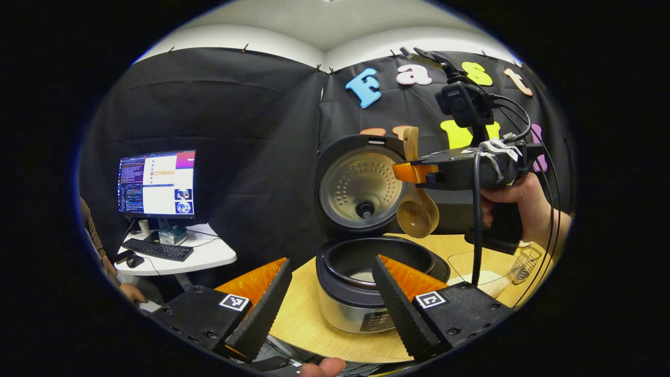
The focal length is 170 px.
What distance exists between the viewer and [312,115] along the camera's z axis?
39.40 inches

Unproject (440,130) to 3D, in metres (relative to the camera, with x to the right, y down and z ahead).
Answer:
(0.528, -0.334, 0.642)

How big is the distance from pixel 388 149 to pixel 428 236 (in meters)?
0.630

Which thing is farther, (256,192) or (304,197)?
(304,197)

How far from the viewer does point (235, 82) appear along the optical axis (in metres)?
0.627

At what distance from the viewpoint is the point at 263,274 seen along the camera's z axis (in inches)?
4.19

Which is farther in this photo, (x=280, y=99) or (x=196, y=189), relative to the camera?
(x=280, y=99)

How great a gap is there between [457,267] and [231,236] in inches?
41.24

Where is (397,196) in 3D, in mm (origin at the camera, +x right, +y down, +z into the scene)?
(145, 16, 357)

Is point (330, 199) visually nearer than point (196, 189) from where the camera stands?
Yes

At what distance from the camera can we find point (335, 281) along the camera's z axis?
0.220 metres

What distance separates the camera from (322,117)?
1015 millimetres

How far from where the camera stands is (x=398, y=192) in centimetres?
35.2

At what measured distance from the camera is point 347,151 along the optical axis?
284 millimetres

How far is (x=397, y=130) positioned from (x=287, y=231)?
0.901 metres

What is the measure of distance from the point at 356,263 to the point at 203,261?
46.8cm

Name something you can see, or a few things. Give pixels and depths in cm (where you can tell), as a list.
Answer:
- monitor [157,183]
- wire chopstick holder [526,262]
- white desk [209,256]: 40.5 cm
- little white rice [361,275]: 33.1 cm
- wooden spoon [417,212]
- rice cooker [361,307]: 16.8 cm

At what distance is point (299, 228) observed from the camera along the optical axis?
0.985m
